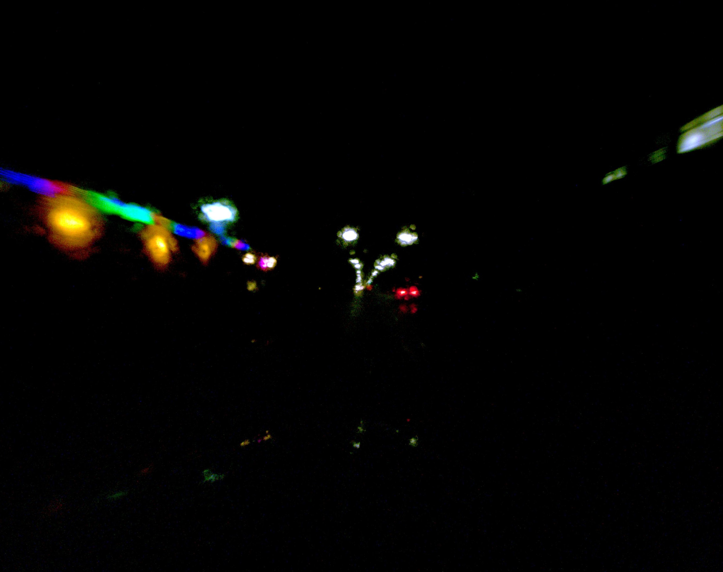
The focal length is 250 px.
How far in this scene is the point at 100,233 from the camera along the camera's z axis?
33.7 ft

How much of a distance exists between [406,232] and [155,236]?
87.6ft

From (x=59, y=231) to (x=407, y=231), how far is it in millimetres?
30022

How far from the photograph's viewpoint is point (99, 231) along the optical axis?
10094 mm

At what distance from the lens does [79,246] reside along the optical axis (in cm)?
939

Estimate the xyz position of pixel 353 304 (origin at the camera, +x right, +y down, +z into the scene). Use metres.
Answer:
(-0.89, 1.47, 24.20)

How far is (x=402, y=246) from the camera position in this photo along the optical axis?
64.6 meters

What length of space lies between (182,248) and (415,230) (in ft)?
84.5

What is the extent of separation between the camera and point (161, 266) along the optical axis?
1323 centimetres

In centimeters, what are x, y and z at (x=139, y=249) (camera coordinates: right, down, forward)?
(-1068, -186, 1212)

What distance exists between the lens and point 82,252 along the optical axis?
9.50m

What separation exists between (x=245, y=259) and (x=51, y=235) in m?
9.69

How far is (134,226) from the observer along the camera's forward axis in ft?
38.4

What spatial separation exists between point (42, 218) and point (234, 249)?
11473 millimetres

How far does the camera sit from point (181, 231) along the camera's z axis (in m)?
14.7

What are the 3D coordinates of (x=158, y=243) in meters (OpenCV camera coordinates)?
(-10.50, -2.32, 13.05)

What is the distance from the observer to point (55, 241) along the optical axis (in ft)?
28.4

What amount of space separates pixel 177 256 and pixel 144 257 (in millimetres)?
2213
